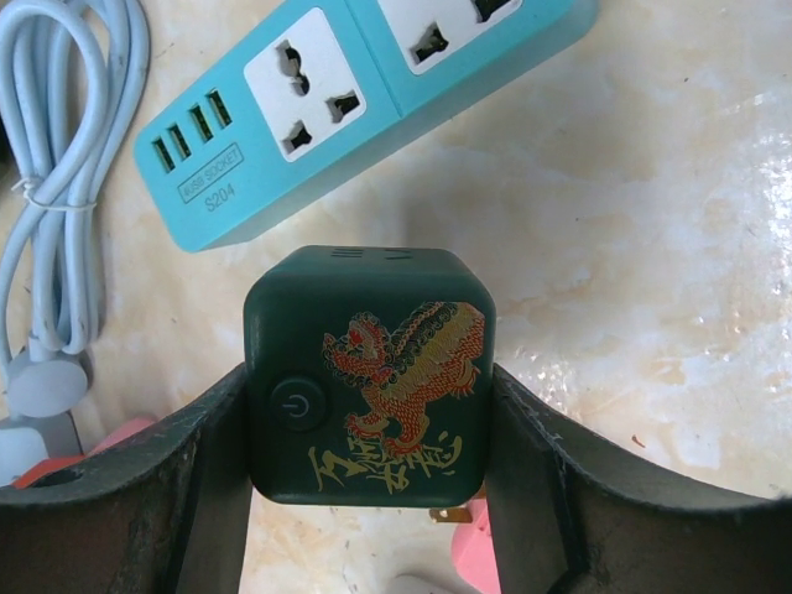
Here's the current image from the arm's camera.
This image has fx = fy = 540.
Which has less clearance from the photo's bottom edge, the teal power strip or the dark green cube plug? the dark green cube plug
Which is safer from a crop that removes the top part of the photo, the teal power strip or the dark green cube plug? the dark green cube plug
